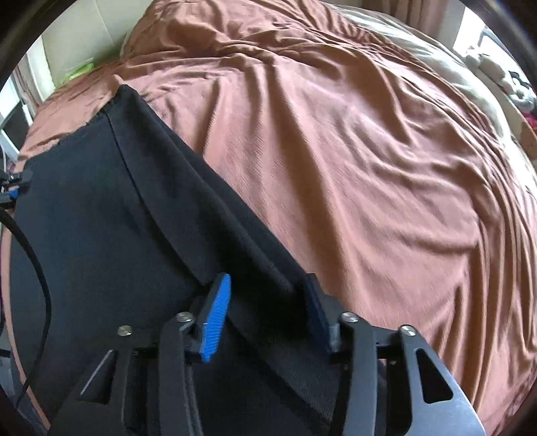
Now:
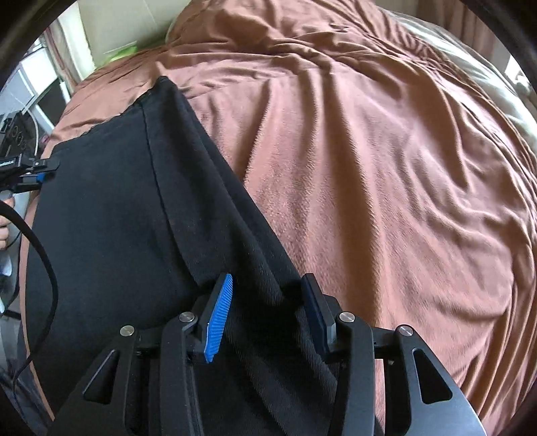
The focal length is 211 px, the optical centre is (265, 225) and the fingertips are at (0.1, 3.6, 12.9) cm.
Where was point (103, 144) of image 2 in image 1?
[73, 152]
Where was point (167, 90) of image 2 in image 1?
[128, 97]
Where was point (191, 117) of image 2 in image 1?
[154, 117]
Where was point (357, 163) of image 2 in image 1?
[301, 132]
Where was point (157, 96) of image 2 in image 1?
[120, 103]
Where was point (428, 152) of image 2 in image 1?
[367, 117]
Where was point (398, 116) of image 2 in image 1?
[337, 93]
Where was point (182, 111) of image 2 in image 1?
[146, 113]
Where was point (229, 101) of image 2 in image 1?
[184, 99]
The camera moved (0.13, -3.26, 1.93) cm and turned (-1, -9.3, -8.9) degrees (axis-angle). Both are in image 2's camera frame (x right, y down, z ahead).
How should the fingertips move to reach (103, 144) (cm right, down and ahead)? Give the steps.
Same point in image 1: (73, 152)
Lens distortion: too large to triangulate
Depth by eye ≈ 18.1 cm
Right of the camera ≈ -19.4 cm
Down from the camera ≈ -9.7 cm
From the fingertips = (right, down, depth) − fingertips = (-19.4, -9.7, 18.1) − (0.1, 3.6, 12.9) = (-19.5, -13.3, 5.2) cm
Between the fingers? no
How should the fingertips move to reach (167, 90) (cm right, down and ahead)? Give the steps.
Same point in image 1: (128, 97)
Lens distortion: too large to triangulate
Depth by eye ≈ 21.2 cm
Right of the camera ≈ -12.9 cm
Down from the camera ≈ -17.6 cm
From the fingertips = (right, down, depth) − fingertips = (-12.9, -17.6, 21.2) − (0.1, 3.6, 12.9) = (-13.0, -21.2, 8.3) cm
Between the fingers? no
